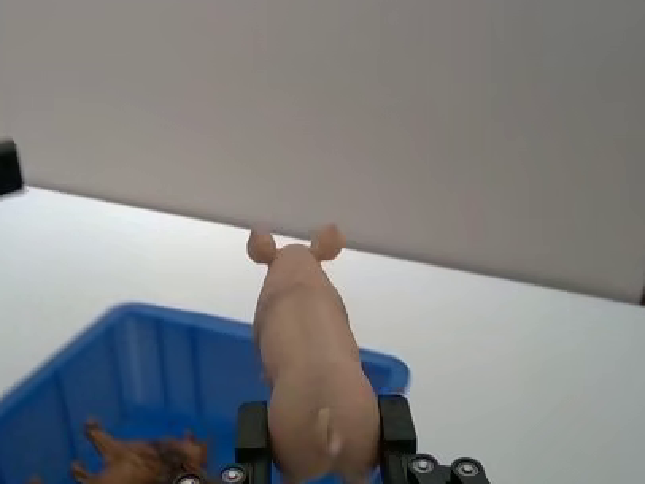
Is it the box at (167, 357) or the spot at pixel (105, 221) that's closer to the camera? the box at (167, 357)
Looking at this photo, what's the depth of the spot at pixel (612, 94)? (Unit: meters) 0.480 m
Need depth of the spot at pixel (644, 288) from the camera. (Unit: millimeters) 526 mm
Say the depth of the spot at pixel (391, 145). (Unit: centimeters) 56.2 cm
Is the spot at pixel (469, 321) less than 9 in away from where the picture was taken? no
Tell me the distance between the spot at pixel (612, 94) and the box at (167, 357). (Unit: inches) 14.9 in
